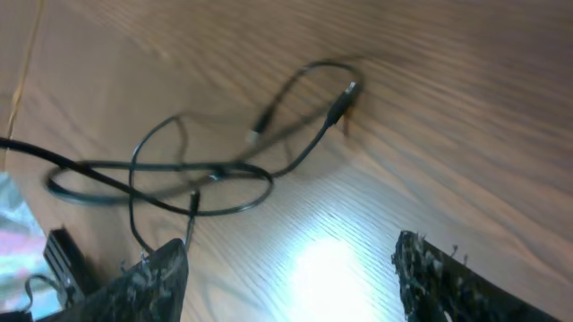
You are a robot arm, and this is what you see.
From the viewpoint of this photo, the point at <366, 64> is 0.26m away.
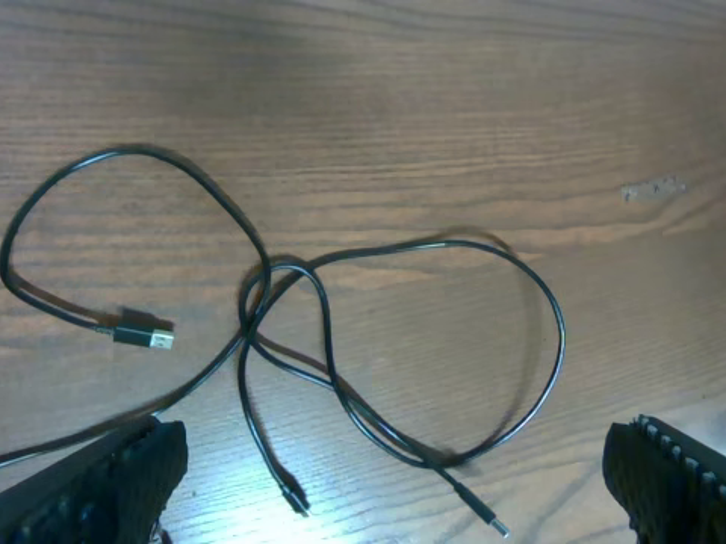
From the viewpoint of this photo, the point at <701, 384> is 0.45m away.
